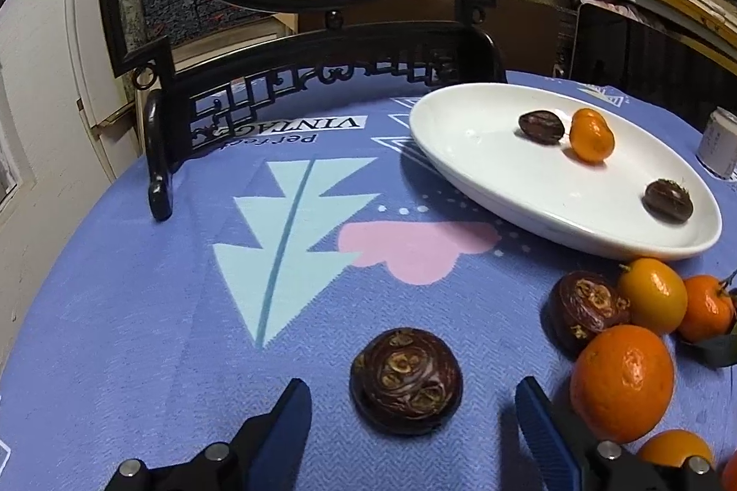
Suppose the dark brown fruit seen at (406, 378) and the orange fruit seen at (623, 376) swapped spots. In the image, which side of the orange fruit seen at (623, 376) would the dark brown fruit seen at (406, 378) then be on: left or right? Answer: Right.
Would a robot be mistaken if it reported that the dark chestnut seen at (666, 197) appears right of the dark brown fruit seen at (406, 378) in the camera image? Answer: No.
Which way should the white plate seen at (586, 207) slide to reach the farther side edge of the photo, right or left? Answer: Left.
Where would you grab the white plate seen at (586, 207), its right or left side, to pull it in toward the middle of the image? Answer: Left.
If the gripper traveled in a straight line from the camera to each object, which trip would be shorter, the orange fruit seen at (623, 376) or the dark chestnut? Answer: The orange fruit.
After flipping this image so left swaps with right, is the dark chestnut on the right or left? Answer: Left.
